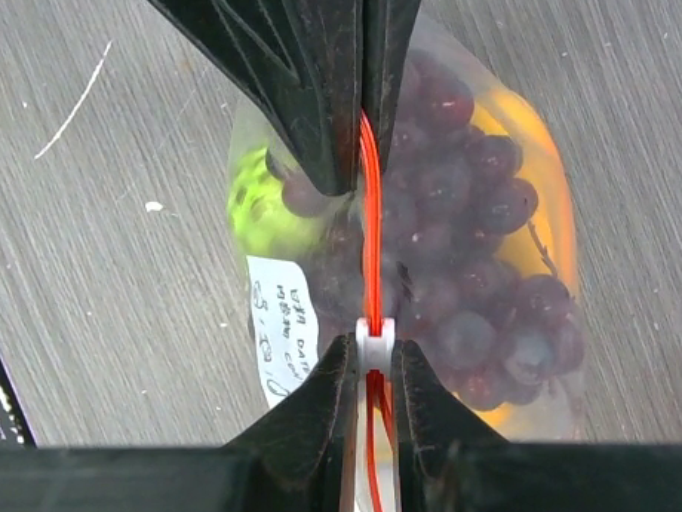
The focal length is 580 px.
Comparing point (x=153, y=376) with point (x=384, y=367), the nearer to the camera is point (x=384, y=367).
From where the picture was taken, point (x=681, y=275) is about 33.8 cm away.
The estimated depth of point (x=550, y=0) from the camera is 34.1 cm.
Point (x=63, y=392) sits 35.1 cm from the camera.
Point (x=153, y=376) and point (x=384, y=367) sit about 24.8 cm from each other.
